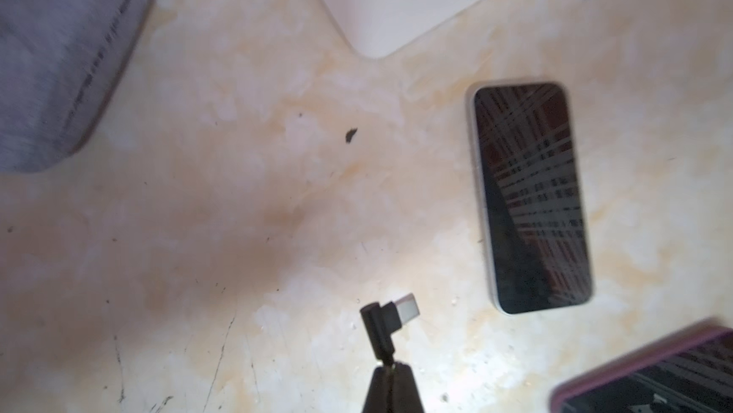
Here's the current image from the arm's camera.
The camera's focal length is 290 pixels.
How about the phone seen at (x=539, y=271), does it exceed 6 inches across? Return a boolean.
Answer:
False
